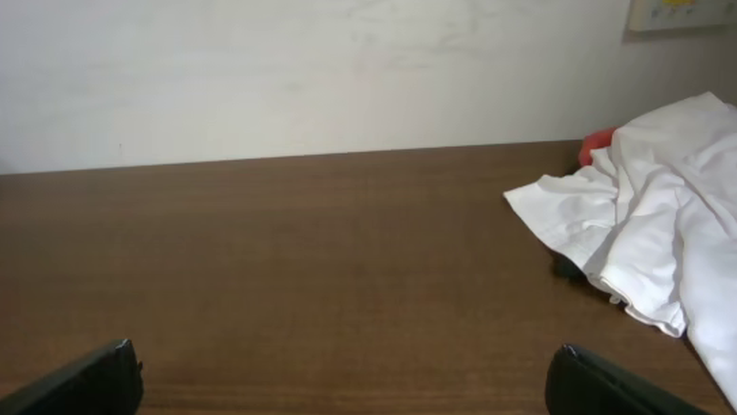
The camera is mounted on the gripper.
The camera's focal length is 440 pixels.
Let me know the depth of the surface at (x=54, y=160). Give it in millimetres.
620
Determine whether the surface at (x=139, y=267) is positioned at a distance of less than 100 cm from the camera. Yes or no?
yes
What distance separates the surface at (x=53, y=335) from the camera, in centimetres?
34.2
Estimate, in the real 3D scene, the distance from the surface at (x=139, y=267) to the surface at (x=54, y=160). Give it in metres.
0.341
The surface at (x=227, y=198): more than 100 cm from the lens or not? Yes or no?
no
